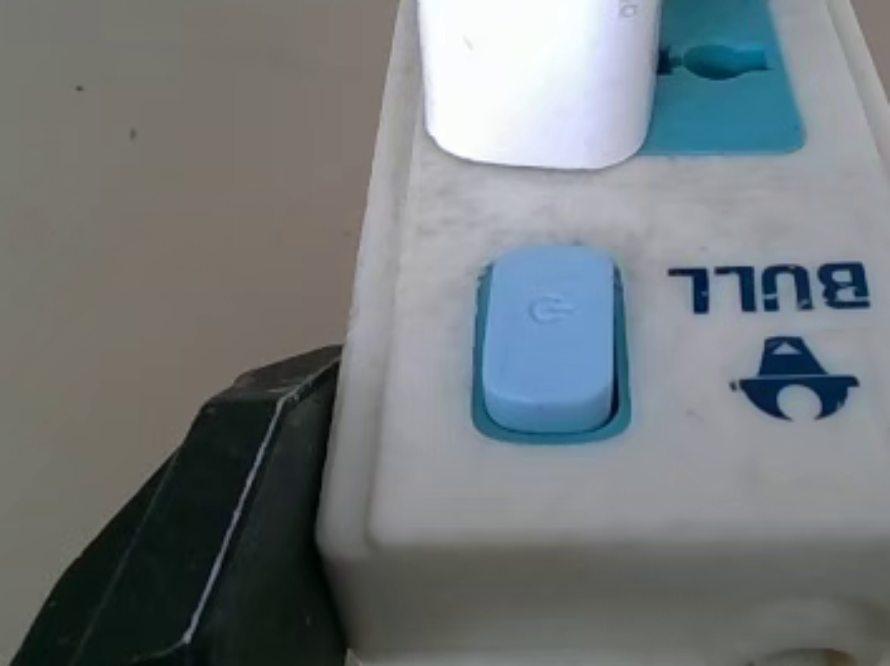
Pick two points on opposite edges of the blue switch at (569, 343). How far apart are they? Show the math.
Physical size ≈ 1.2 cm
Endpoints: (476, 343), (622, 343)
Apparent size = 622 - 476 = 146 px
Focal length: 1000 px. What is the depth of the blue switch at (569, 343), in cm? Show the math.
Depth = focal length · physical size / apparent size = 1000 · 1.2 / 146 = 8.2 cm
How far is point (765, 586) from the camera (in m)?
0.077
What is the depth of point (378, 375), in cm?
8.3
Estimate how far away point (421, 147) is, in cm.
10.2
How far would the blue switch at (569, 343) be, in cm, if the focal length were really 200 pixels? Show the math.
Depth = focal length · physical size / apparent size = 200 · 1.2 / 146 = 1.6 cm
